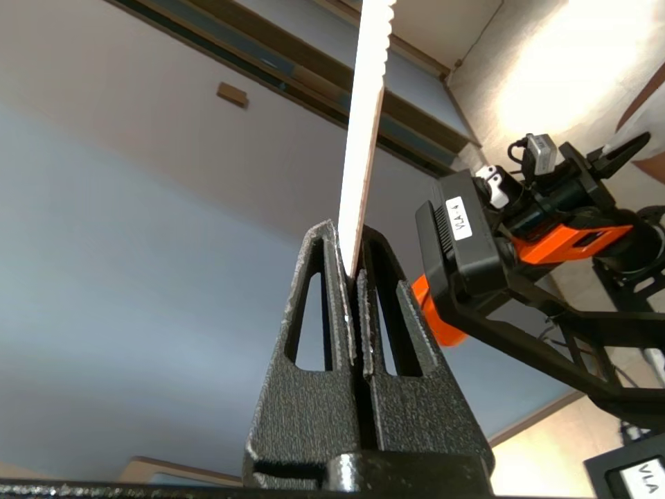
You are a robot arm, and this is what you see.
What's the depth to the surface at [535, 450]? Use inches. 57.8 in
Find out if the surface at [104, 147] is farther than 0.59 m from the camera yes
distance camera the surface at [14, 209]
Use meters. 0.871 m
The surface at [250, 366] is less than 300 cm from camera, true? yes
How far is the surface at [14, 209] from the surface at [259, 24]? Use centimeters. 125.9 cm
